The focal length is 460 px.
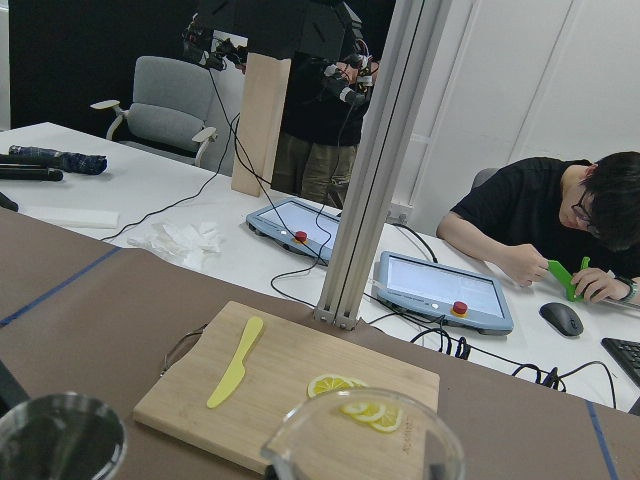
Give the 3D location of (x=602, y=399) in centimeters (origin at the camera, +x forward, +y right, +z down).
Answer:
(86.7, 53.0, 30.3)

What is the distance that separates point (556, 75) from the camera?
220.8 cm

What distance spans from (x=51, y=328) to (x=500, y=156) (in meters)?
2.297

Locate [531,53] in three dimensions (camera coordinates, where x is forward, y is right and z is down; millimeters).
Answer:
(2198, 1001, -881)

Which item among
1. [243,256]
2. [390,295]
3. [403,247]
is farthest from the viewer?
[403,247]

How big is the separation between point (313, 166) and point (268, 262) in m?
0.709

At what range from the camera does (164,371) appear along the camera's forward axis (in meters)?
0.576

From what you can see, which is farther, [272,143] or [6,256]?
[272,143]

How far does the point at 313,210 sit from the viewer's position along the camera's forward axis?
1306mm

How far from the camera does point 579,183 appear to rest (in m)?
1.221

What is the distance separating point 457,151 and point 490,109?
26.2 centimetres

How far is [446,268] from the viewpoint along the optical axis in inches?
45.33

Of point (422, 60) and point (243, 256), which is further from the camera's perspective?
point (243, 256)

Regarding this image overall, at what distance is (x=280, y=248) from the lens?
3.729ft

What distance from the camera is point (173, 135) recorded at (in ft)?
7.936

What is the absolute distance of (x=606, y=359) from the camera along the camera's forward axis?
99.9 centimetres

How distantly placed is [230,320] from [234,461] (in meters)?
0.217

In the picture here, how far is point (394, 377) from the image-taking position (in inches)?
24.83

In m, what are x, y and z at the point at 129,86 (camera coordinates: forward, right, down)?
(2.562, -1.063, -0.843)

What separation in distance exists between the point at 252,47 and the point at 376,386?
0.959 metres

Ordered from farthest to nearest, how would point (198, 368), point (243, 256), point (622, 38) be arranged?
point (622, 38)
point (243, 256)
point (198, 368)

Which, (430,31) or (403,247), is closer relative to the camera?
(430,31)

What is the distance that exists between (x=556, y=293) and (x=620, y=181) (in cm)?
32.8
